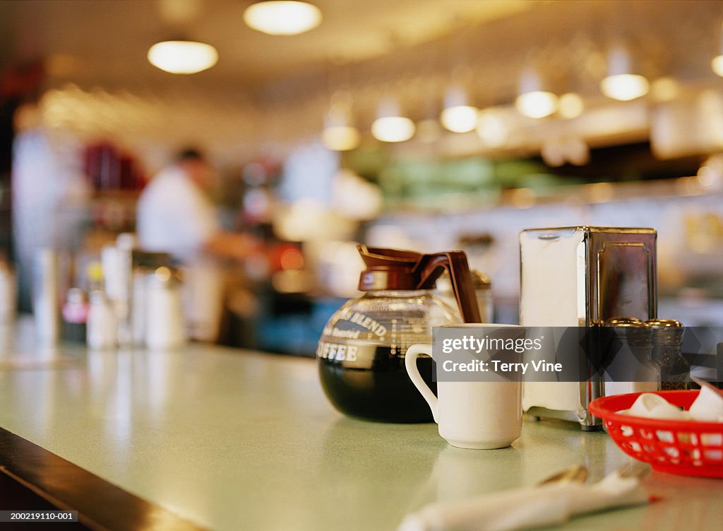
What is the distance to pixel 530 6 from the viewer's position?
15.4 ft

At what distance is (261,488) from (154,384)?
2.60 ft

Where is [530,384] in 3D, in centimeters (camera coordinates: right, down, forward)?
(22, 16, 100)

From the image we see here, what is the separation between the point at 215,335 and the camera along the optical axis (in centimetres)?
402

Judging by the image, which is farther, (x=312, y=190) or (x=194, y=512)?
(x=312, y=190)

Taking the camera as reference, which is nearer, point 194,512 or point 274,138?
point 194,512

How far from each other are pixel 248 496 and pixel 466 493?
19 cm

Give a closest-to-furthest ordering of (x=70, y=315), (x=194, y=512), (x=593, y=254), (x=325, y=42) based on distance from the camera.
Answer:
(x=194, y=512)
(x=593, y=254)
(x=70, y=315)
(x=325, y=42)

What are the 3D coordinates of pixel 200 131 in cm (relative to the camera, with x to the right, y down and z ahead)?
(-147, -123, 696)

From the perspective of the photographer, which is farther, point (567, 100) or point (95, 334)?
point (567, 100)

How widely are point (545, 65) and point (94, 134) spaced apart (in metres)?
3.67

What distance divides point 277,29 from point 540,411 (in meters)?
3.03

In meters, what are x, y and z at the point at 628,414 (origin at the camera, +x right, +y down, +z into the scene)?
(0.26, 0.14, 0.73)

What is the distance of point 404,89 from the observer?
602cm

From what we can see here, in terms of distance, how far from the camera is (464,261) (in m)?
0.97

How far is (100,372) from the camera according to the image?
5.22ft

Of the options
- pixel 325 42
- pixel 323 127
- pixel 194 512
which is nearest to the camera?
pixel 194 512

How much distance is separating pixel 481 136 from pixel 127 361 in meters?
4.17

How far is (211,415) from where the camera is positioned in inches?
43.1

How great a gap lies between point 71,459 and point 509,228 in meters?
5.09

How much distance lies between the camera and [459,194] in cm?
597

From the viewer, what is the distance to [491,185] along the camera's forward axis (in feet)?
18.8

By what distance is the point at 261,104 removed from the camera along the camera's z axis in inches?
289
